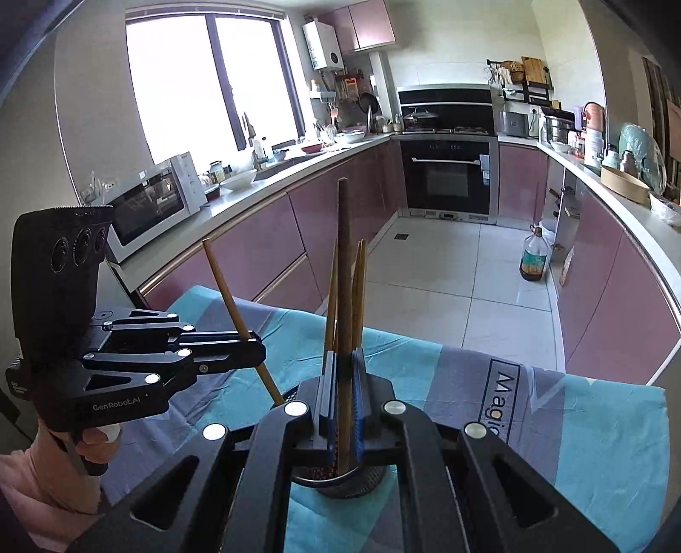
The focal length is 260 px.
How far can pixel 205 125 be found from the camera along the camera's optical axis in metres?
1.21

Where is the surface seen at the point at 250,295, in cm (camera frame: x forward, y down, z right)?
(96.6, 0.3, -35.6)

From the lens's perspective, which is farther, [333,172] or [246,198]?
[333,172]

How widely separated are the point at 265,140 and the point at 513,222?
6.693 ft

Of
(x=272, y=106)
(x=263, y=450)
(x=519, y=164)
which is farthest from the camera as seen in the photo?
(x=272, y=106)

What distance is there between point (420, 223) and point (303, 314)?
6.797ft

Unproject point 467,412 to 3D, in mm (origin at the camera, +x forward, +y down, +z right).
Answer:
(233, 125, 132)

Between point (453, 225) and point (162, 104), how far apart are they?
233.8 cm

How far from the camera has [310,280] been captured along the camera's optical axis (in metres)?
1.30

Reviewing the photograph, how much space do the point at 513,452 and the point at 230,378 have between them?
0.36 meters

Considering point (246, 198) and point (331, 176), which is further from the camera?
point (331, 176)

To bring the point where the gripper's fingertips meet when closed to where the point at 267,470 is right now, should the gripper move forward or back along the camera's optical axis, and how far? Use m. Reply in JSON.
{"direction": "back", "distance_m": 0.076}

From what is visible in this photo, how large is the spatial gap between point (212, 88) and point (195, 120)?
0.29 metres

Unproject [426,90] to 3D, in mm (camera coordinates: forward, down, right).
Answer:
(1772, -1887, 775)

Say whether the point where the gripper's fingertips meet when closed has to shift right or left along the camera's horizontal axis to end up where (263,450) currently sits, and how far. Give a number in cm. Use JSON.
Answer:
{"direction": "left", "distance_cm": 2.3}

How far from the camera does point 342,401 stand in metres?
0.12

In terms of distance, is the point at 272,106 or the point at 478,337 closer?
the point at 478,337

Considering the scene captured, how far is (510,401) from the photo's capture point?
8.79 inches

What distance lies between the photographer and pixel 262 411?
0.942ft

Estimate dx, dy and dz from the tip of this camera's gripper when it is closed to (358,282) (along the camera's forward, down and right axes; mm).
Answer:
(38, -44, 9)

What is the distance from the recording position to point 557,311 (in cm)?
105.4

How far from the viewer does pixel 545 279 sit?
4.280 feet

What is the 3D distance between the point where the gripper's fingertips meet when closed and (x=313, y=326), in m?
0.25

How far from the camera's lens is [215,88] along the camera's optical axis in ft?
3.80

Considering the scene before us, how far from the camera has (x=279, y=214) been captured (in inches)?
40.86

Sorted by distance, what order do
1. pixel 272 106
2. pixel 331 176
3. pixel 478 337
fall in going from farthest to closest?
pixel 272 106 → pixel 331 176 → pixel 478 337

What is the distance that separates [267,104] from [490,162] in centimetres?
181.0
